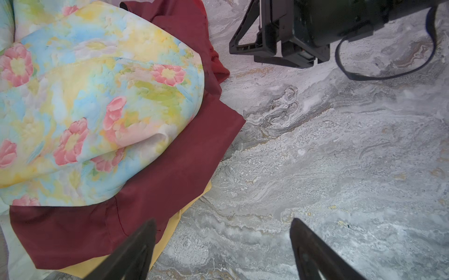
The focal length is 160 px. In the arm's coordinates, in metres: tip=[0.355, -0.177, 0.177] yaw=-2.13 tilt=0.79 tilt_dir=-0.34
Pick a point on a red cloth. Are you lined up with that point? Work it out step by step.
Red cloth: at (64, 235)
Where the gripper would land if lowered straight down: (243, 203)
Error right in the image ≈ -0.230 m
Error up in the image ≈ -0.033 m
Image right, in the arm's axes = (cos(yaw), sin(yaw)) = (cos(-2.13), sin(-2.13)) = (-0.531, -0.848)
Image up, in the arm's axes = (-sin(yaw), cos(yaw)) = (0.848, -0.531)
Move = error right × image right + error up × image up = -0.230 × (-0.531, -0.848) + (-0.033) × (0.848, -0.531) = (0.094, 0.213) m
Target = tip + move = (0.355, -0.177) + (0.094, 0.213) = (0.449, 0.036) m
Length of the move = √(0.094² + 0.213²) = 0.233 m
Lined up (within 0.02 m)? 0.233 ≥ 0.02, so no
